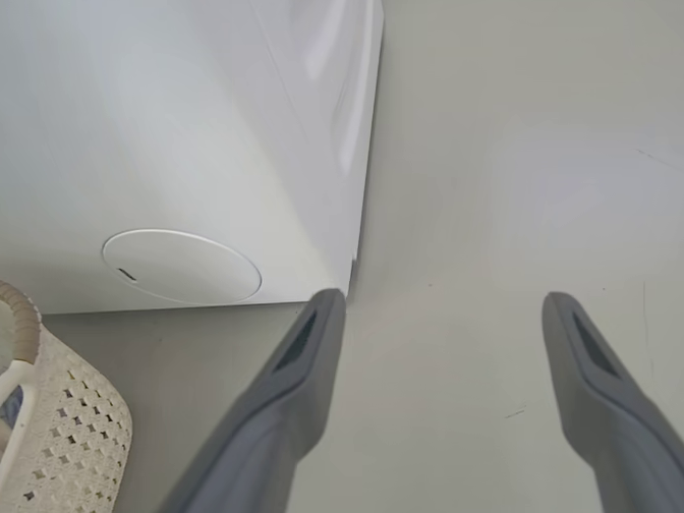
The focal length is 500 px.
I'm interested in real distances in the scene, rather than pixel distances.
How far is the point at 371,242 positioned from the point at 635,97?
0.998 ft

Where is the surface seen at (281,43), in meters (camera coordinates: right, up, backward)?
(-0.032, 0.113, -0.270)

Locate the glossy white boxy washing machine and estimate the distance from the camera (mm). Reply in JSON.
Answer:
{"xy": [82, 62], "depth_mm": 223}

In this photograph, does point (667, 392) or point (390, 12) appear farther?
point (390, 12)

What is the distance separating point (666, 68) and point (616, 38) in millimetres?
71

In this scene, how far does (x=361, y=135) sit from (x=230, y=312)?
0.622ft

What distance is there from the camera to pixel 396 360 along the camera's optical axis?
38.2 centimetres

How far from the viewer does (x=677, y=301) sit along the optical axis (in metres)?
0.346

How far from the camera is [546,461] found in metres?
0.318

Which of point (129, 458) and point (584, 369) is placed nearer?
point (584, 369)

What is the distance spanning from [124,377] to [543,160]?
1.302ft

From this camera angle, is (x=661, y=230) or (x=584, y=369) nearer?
(x=584, y=369)

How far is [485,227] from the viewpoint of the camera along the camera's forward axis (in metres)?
0.423

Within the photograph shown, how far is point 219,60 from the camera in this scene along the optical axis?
0.215m

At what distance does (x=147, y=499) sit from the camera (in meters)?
0.376

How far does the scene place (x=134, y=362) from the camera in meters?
0.438

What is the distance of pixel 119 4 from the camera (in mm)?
196

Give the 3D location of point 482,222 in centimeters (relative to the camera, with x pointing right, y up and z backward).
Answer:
(12.1, 2.9, -42.7)
